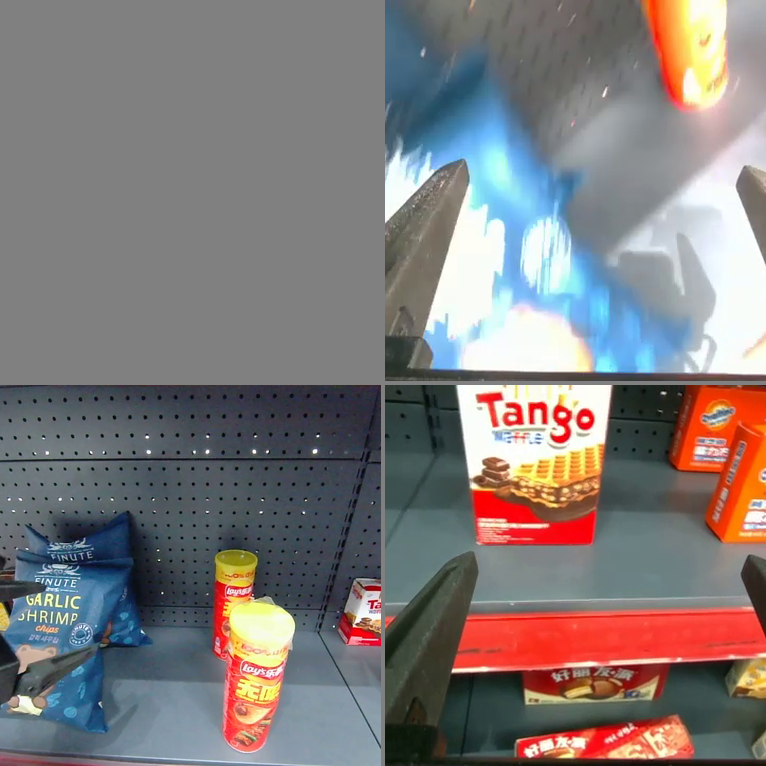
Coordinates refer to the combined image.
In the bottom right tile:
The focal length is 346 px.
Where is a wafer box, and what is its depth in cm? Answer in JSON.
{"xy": [532, 463], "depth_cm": 27.4}
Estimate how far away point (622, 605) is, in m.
0.257
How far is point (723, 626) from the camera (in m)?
0.273
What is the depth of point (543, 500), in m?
0.289
